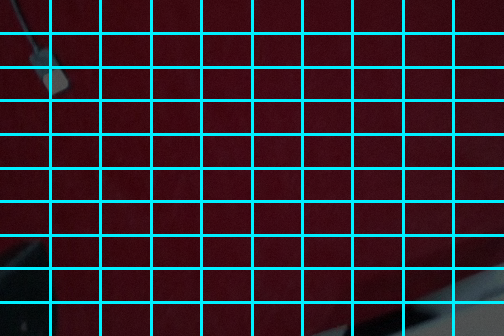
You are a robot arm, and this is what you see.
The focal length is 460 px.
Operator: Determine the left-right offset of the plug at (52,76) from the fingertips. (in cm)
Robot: 16.5 centimeters to the left
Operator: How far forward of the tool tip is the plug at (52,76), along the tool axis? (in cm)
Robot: 27.2 centimeters
